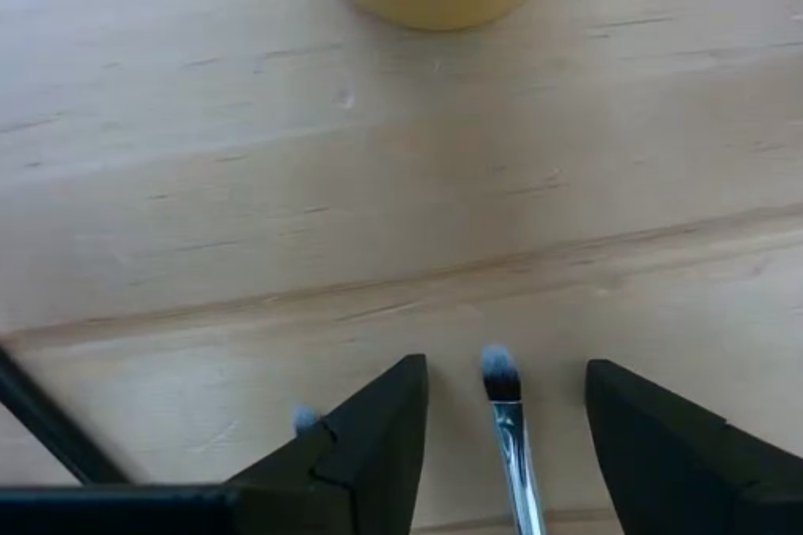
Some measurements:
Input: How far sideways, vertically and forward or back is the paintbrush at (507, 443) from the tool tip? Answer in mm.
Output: 0mm left / 11mm down / 8mm back
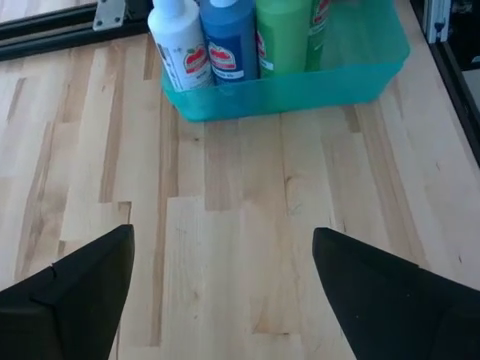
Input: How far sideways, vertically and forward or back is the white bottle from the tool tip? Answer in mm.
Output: 28mm left / 73mm up / 232mm forward
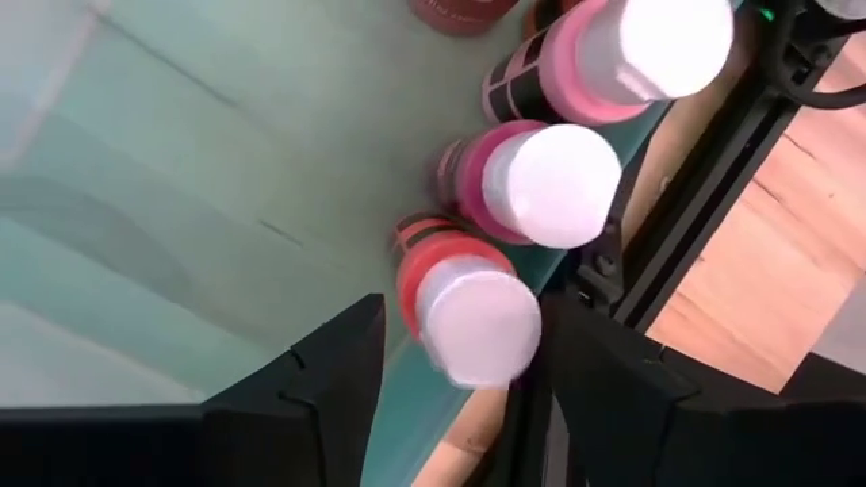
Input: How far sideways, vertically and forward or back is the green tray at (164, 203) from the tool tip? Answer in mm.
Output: 118mm left / 8mm up / 74mm forward
